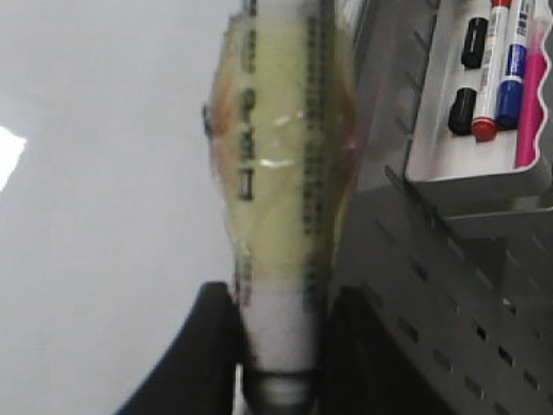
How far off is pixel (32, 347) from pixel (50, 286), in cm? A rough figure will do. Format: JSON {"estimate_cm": 2}
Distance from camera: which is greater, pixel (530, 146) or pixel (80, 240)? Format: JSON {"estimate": "pixel (530, 146)"}
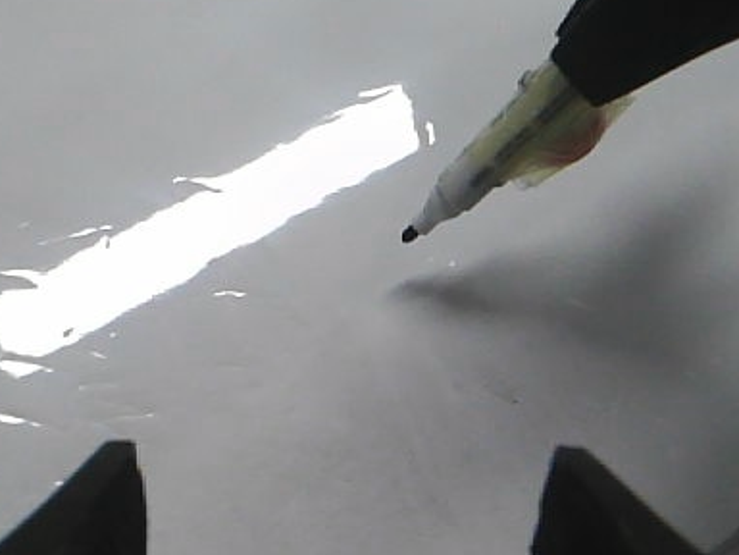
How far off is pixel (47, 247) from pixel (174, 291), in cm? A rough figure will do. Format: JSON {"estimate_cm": 4}
